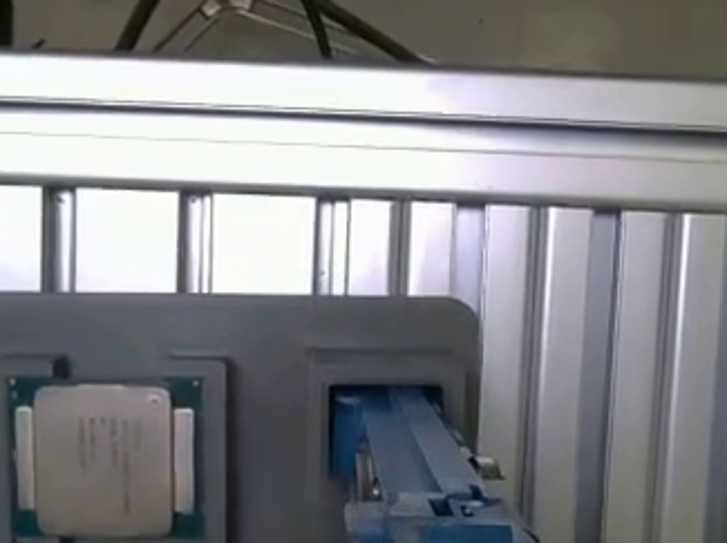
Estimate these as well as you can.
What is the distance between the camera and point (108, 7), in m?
1.093 m

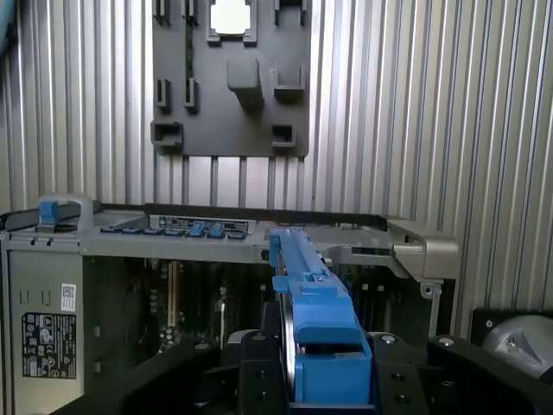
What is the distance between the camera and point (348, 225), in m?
0.445 m

